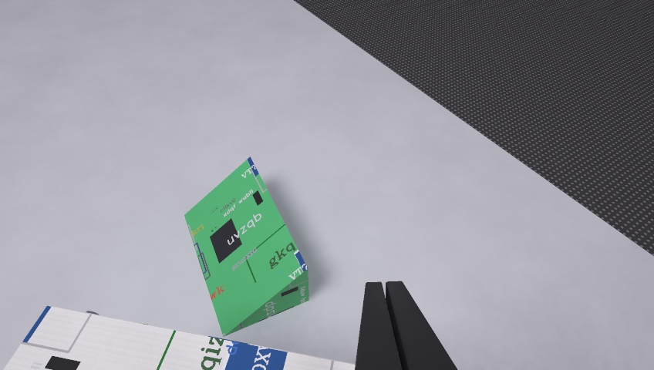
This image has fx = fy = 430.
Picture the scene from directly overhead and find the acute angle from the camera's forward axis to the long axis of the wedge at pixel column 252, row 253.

26 deg

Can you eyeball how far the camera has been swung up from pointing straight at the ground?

43 deg

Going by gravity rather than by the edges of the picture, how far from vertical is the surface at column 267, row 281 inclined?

56 deg

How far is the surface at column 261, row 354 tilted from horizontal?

0 deg

